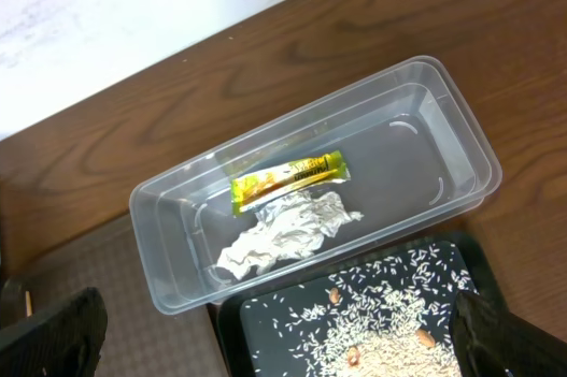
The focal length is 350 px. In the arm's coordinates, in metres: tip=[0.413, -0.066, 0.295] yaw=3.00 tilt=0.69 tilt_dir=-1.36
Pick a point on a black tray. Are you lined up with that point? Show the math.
Black tray: pixel (231, 331)
Spot straight below the gripper: (351, 280)
Offset right in the picture ~ -0.137 m
Offset up in the picture ~ -0.058 m
Picture right, in the arm's axes = (cos(yaw), sin(yaw)) = (cos(3.00), sin(3.00)) = (-0.990, 0.141)
Picture up, in the arm's axes = (-sin(yaw), cos(yaw)) = (-0.141, -0.990)
Move = offset right * picture right + offset up * picture up = -0.137 * (-0.990, 0.141) + (-0.058) * (-0.141, -0.990) = (0.144, 0.038) m
Goal = tip + move = (0.413, -0.066) + (0.144, 0.038) = (0.557, -0.028) m
Distance to move = sqrt(0.144**2 + 0.038**2) = 0.149 m
Lined up (within 0.02 m)? 0.149 >= 0.02, so no
